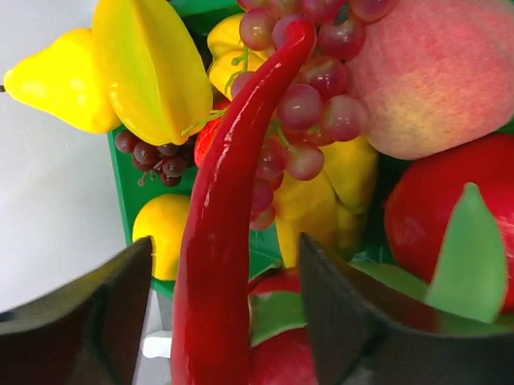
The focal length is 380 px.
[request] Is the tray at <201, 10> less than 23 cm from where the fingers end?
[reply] yes
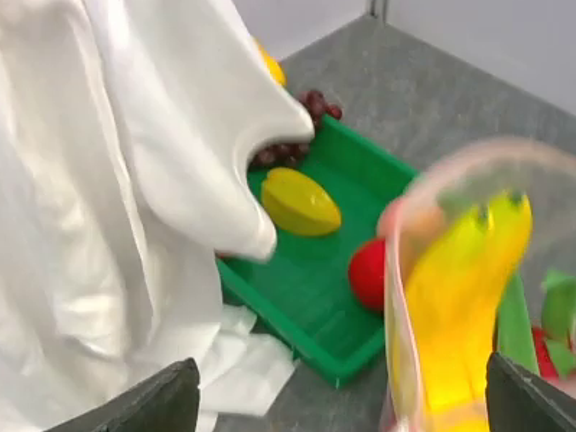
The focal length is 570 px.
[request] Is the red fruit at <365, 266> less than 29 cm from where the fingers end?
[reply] no
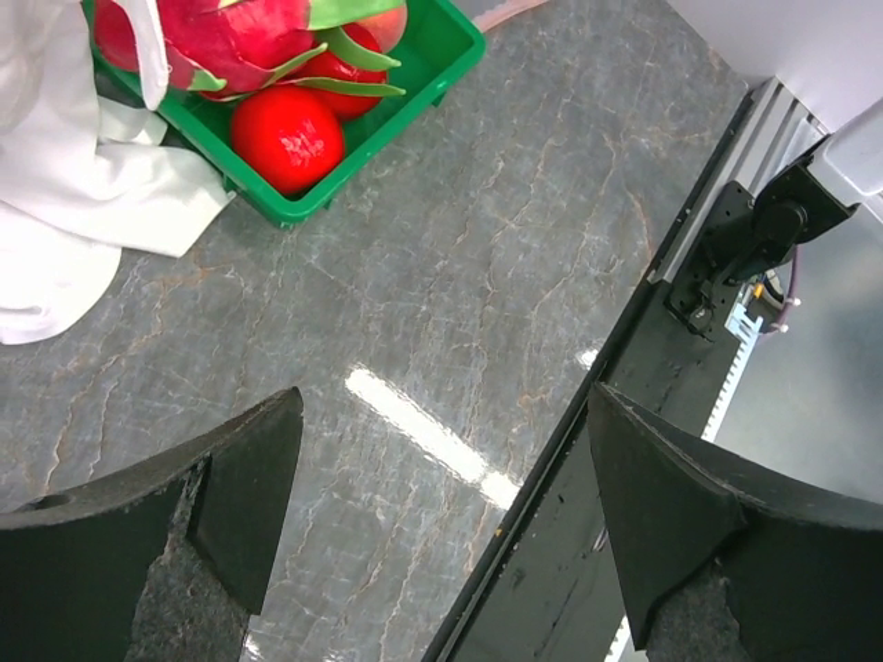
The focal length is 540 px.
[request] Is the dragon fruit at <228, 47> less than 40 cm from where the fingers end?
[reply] yes
